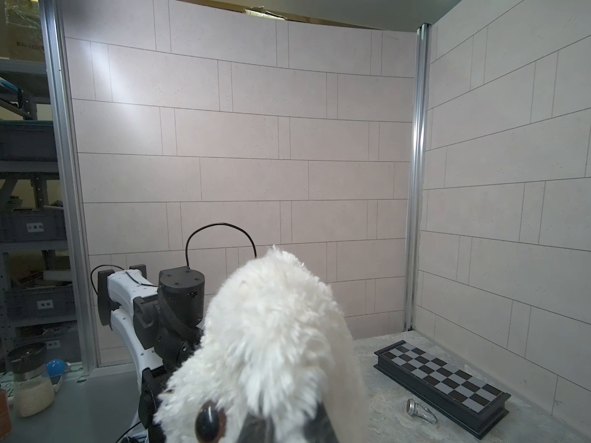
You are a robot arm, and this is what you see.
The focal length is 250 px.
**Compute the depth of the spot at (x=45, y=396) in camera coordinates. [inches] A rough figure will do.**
19

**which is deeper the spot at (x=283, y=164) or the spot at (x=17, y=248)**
spot at (x=17, y=248)

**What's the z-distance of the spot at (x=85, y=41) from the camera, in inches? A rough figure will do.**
25

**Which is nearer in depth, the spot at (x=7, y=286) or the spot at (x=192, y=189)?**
spot at (x=192, y=189)

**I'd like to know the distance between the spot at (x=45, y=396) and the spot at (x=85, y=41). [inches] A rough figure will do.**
32

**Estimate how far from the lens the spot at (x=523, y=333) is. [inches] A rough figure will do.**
24

